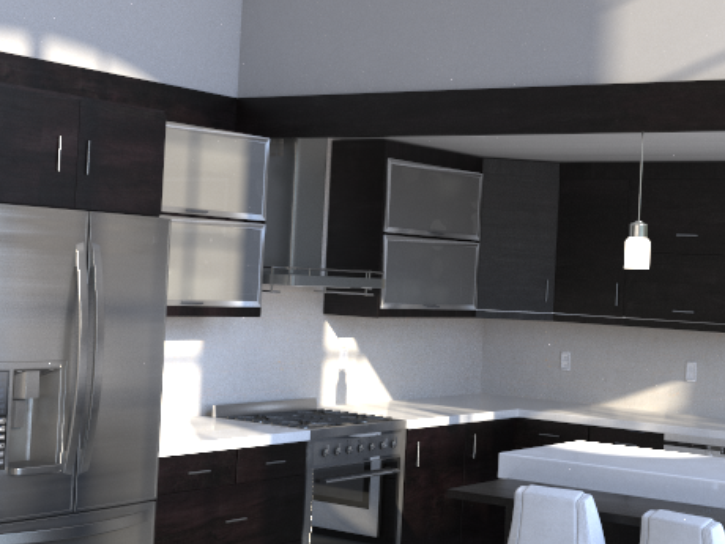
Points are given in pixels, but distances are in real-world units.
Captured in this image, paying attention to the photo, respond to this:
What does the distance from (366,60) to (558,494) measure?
8.48 ft

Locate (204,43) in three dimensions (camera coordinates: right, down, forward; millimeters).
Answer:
(-730, -1060, 6543)

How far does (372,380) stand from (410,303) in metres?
0.60

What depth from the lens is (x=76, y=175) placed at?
5.18 m

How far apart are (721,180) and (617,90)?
2.07 m

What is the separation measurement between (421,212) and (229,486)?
2.15 m

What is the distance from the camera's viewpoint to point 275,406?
22.7ft

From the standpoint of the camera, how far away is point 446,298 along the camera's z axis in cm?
761

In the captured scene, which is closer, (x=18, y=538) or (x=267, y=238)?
(x=18, y=538)

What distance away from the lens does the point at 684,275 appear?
743 centimetres

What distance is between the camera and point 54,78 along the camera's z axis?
5829 millimetres

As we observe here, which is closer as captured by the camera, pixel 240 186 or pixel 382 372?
pixel 240 186

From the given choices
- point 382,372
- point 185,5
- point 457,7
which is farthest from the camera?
point 382,372

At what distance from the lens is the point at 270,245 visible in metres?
6.74

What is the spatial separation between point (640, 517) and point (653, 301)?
3340mm

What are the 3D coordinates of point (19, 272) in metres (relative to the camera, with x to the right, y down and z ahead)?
(-1.17, 0.00, 4.91)

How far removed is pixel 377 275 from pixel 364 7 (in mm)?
1470

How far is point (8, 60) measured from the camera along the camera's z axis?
18.5 feet

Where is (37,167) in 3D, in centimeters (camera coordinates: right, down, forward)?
(-114, -37, 503)

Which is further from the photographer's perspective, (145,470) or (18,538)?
(145,470)

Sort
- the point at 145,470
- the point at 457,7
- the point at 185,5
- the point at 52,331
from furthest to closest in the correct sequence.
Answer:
1. the point at 185,5
2. the point at 457,7
3. the point at 145,470
4. the point at 52,331

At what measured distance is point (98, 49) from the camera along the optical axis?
19.8 feet

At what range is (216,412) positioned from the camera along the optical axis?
657cm
